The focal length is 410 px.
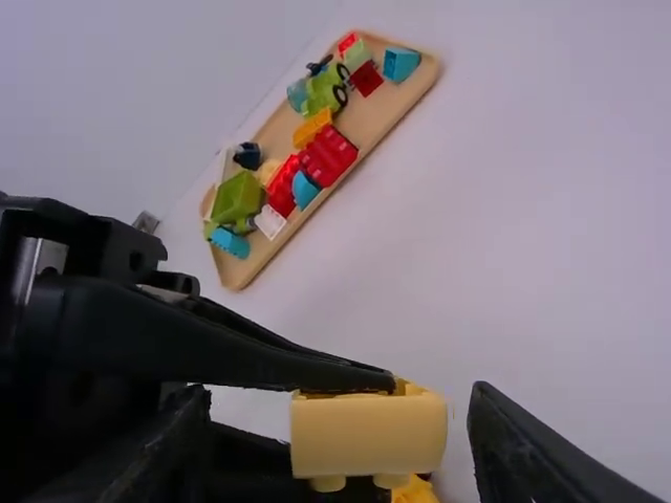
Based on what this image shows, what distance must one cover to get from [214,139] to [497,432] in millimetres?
792

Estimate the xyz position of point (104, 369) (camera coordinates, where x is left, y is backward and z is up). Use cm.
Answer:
(5.3, -9.3, -2.6)

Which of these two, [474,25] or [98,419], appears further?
[474,25]

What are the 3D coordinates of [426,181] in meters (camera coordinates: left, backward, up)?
(-0.087, -0.400, 0.073)

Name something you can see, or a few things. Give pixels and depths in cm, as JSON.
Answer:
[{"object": "yellow block", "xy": [367, 434], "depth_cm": 8.7}]

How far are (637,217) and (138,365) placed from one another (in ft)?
0.980

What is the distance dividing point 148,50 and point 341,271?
0.529 metres

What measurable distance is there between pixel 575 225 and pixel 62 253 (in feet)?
0.987

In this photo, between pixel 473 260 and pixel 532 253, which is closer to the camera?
pixel 532 253

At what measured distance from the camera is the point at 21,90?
63.4 cm

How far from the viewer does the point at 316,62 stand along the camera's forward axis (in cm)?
69.0

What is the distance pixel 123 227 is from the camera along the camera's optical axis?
0.130m

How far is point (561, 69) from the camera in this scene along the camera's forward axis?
1.172ft

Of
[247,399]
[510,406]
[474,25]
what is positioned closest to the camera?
[510,406]

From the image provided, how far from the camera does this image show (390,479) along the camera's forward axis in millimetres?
98

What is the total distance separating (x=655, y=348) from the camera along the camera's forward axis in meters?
0.227

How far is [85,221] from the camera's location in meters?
0.115

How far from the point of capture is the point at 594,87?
0.328 metres
